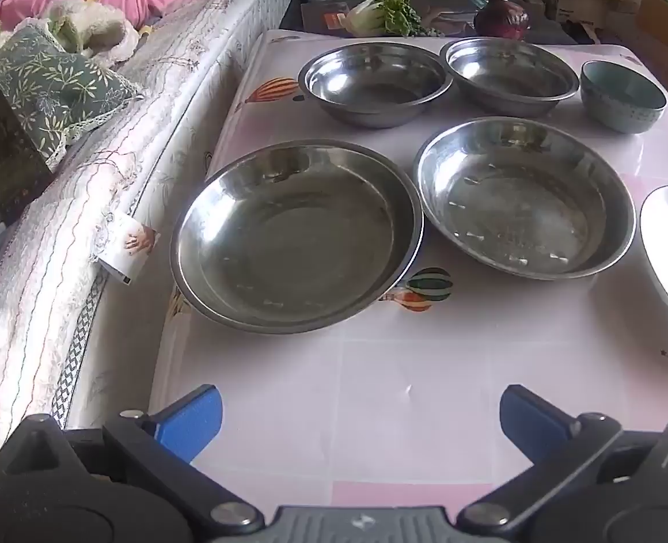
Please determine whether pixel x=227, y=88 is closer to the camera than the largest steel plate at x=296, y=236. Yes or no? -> No
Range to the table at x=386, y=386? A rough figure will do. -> About 0.28 m
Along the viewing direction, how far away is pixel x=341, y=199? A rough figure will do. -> About 0.37 m
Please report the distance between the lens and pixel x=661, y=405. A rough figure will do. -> About 0.24 m
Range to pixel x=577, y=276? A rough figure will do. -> About 0.27 m
